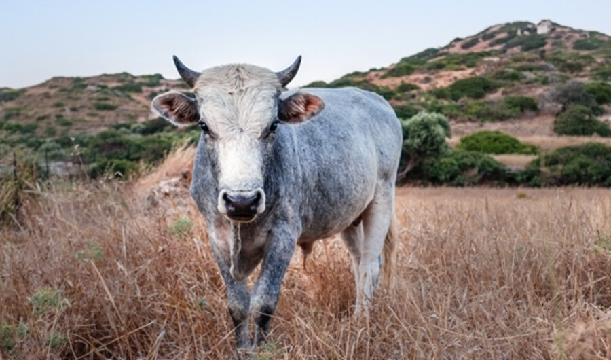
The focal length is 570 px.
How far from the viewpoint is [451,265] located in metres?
5.52

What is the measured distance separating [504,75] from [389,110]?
3679cm

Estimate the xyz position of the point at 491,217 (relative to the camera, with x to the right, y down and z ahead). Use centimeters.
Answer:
(226, 45, 697)

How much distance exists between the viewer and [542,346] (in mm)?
3270

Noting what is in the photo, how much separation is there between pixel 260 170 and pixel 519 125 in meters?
29.2

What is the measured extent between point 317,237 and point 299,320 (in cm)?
74

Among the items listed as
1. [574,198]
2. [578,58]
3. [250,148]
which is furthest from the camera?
[578,58]

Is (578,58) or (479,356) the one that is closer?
(479,356)

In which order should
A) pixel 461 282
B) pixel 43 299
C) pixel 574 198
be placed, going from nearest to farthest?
pixel 43 299
pixel 461 282
pixel 574 198

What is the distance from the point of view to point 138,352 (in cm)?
408

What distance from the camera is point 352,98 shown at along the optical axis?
16.9ft

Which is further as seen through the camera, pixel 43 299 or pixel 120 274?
pixel 120 274

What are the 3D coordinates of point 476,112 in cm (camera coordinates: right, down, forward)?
(961, -380, 3234)

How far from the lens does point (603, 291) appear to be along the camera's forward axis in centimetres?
468

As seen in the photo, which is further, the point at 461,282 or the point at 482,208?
the point at 482,208

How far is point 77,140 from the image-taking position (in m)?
22.6

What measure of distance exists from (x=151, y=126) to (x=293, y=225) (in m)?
27.0

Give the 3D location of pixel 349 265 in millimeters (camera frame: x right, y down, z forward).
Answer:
(458, 878, 5922)

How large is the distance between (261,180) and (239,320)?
1.14m

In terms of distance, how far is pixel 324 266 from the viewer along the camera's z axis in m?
5.34

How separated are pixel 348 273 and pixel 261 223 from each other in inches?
93.1

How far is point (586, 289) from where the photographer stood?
4605 millimetres

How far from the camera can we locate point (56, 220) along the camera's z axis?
24.3ft
